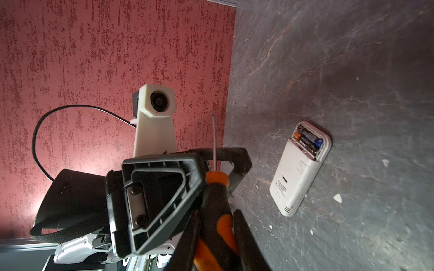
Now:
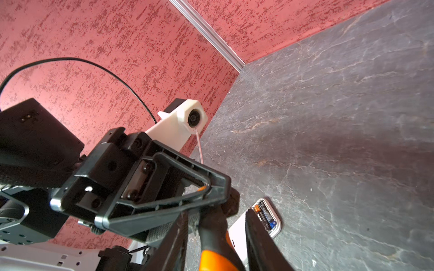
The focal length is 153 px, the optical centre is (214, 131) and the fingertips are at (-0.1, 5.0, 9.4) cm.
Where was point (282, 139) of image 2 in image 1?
[303, 43]
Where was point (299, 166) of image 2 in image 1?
[334, 59]
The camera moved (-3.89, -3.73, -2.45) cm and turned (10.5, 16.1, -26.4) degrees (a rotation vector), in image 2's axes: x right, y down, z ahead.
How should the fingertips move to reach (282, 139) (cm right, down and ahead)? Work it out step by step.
Same point in image 1: (303, 43)
Lens distortion: small, but non-square pixels can throw off triangulation
Estimated depth ≈ 30.5 cm
Right of the camera = (x - centre x) · depth / focal length = (282 - 214) · 30.5 / 153 = 13.6 cm
Down from the camera = (y - centre y) · depth / focal length = (139 - 131) · 30.5 / 153 = 1.6 cm
From the fingertips = (right, down, depth) - fingertips = (13.6, 1.6, 30.5) - (-0.1, 5.0, 9.4) = (13.7, -3.4, 21.1) cm
Between the fingers? no
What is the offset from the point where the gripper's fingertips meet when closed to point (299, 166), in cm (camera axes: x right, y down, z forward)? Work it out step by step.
Same point in image 1: (334, 59)
Lens distortion: small, but non-square pixels can throw off triangulation
Estimated depth ≈ 24.9 cm
Right of the camera ≈ 14.0 cm
Down from the camera ≈ 5.3 cm
From the fingertips = (right, down, depth) - fingertips = (14.0, 5.3, 24.9) - (-0.1, 5.0, 9.4) = (14.1, 0.3, 15.5) cm
Between the fingers? no
